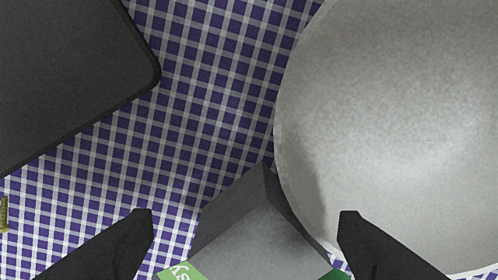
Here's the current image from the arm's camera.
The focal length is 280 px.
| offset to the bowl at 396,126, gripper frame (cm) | right by 7, then up by 3, then forward by 4 |
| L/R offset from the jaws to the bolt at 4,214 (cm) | left by 13 |
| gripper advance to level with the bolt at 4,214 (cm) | 4 |
